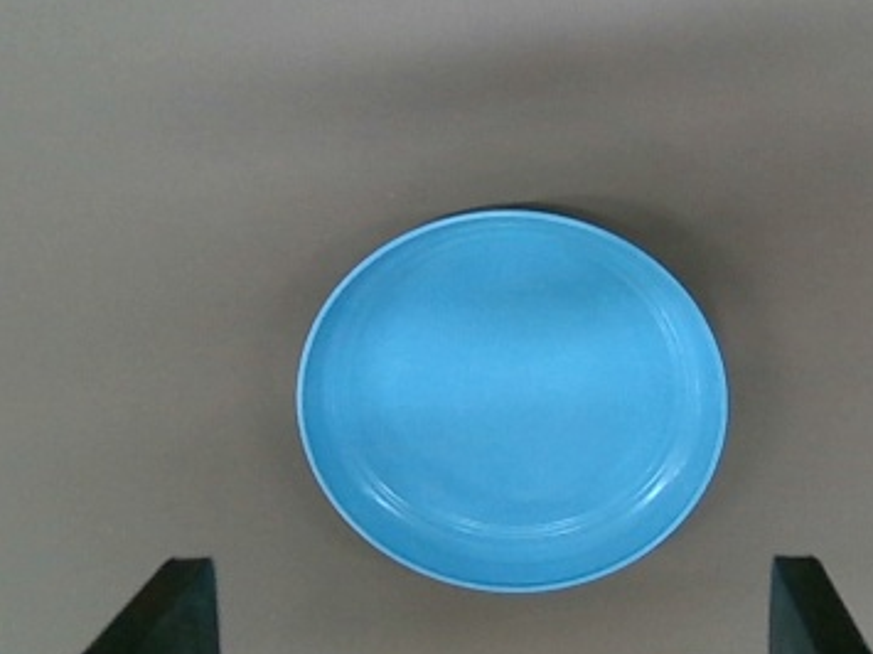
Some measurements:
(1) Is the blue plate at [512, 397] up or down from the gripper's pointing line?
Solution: down
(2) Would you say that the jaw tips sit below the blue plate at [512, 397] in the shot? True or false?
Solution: true
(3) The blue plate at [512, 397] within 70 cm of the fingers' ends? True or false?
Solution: true
